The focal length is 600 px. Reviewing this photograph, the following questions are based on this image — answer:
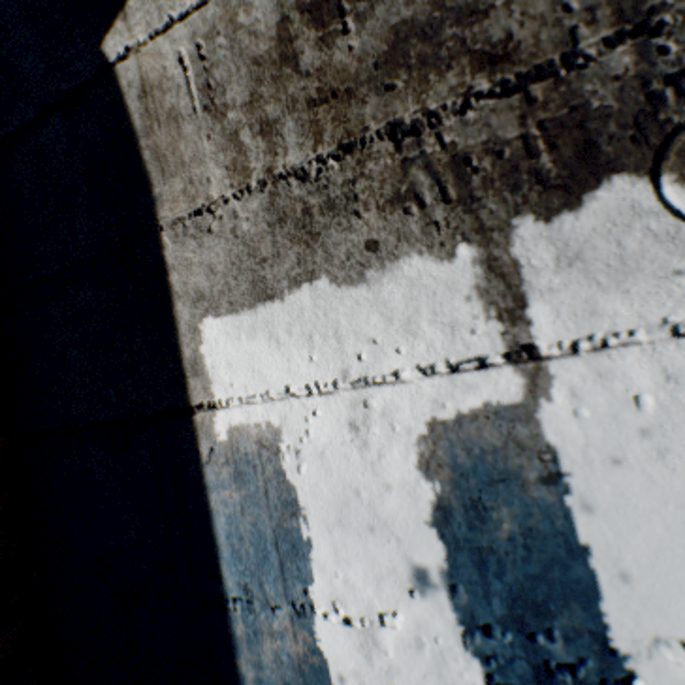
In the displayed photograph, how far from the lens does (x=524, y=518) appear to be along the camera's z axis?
31.1 inches

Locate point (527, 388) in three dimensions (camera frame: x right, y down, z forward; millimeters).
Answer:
(226, 52, 763)

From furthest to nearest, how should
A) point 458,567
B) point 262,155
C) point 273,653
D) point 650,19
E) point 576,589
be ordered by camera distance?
point 273,653 > point 262,155 > point 458,567 > point 576,589 > point 650,19

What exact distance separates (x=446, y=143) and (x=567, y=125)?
0.49ft

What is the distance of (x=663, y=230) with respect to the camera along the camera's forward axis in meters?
0.66

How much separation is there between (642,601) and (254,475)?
569mm

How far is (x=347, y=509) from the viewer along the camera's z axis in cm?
93

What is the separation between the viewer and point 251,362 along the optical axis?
100cm

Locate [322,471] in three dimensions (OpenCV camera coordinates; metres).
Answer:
(-0.03, 0.19, 0.95)

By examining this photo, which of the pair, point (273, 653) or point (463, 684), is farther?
point (273, 653)

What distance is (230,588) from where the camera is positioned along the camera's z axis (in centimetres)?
109

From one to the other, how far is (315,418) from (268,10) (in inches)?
25.3

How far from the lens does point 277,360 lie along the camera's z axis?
971mm

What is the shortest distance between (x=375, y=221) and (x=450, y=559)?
47 centimetres

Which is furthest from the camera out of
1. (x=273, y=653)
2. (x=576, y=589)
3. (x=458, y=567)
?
(x=273, y=653)

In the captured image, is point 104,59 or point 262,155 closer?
point 262,155

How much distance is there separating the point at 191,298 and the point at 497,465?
58 centimetres

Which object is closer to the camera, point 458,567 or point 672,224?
point 672,224

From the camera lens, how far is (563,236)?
714 millimetres

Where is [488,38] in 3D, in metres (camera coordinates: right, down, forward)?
(0.18, -0.39, 0.73)

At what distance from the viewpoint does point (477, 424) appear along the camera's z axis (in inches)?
31.7

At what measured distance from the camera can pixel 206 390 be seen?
1.07 m

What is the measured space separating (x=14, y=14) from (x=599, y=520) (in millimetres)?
1406
